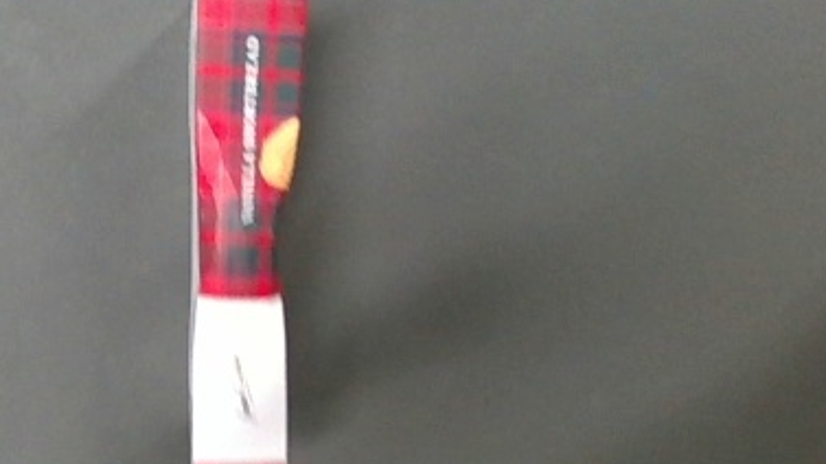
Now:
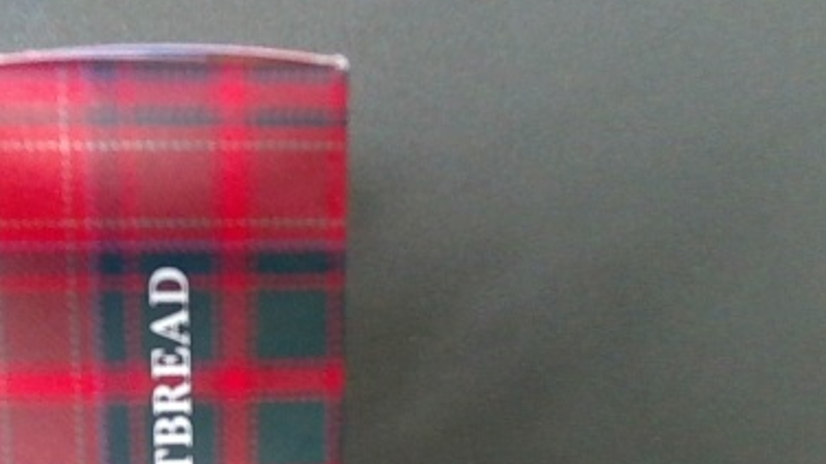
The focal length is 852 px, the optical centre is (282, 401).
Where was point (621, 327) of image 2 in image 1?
[428, 102]
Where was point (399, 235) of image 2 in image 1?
[326, 49]
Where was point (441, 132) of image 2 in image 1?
[348, 1]
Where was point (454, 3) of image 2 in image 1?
out of view
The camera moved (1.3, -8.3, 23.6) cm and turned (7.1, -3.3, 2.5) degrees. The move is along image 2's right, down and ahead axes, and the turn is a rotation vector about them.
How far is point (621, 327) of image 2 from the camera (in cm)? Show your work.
Same point in image 1: (428, 102)
Lens distortion: small
Without the rotation = (428, 102) rotated by (-7.1, 3.3, -2.5) degrees = (462, 207)
Disparity in x = 462 - 621 = -159 px
Pixels from centre = 462 - 282 = 180 px
Depth = (focal length * move right - pixels from centre * move ahead) / disparity = (852 * 1.3 - 180 * 23.6) / (-159) = (1107.6 - 4248) / (-159) = -3140.4 / (-159) = 19.8 cm
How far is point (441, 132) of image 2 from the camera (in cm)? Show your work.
Same point in image 1: (348, 1)
Lens distortion: small
Without the rotation = (348, 1) rotated by (-7.1, 3.3, -2.5) degrees = (379, 118)
Disparity in x = 379 - 441 = -62 px
Pixels from centre = 379 - 282 = 97 px
Depth = (focal length * move right - pixels from centre * move ahead) / disparity = (852 * 1.3 - 97 * 23.6) / (-62) = (1107.6 - 2289.2) / (-62) = -1181.6 / (-62) = 19.1 cm
